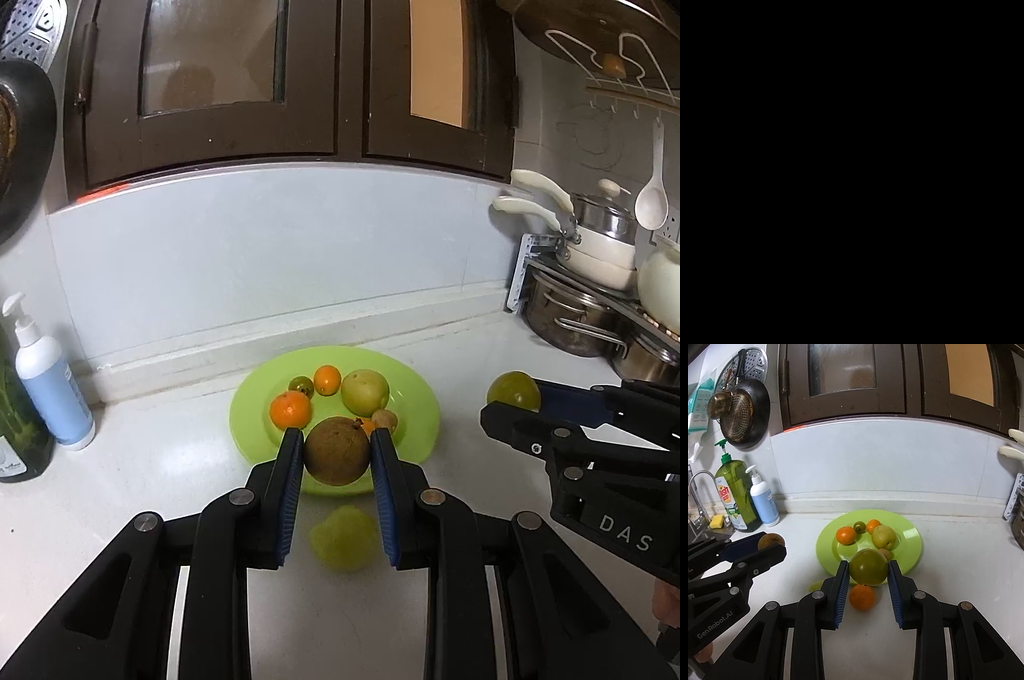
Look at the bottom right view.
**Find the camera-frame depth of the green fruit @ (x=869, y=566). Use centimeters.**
10.5 centimeters

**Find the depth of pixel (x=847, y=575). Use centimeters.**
10.8 centimeters

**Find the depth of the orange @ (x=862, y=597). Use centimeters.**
20.6 centimeters

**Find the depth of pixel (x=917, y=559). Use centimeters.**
26.8 centimeters

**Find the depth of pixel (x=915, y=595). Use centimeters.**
7.3 centimeters

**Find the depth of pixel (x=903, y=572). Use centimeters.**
25.2 centimeters

